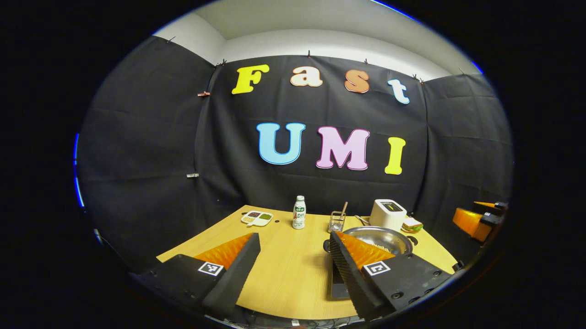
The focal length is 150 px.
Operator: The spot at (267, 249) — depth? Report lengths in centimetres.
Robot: 50.5 cm
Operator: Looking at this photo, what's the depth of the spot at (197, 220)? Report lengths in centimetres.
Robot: 95.0 cm
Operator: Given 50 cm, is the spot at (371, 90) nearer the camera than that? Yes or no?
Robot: no
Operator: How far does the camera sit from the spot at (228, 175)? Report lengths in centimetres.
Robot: 100.3 cm
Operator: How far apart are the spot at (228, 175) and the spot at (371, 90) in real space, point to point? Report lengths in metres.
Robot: 1.295 m
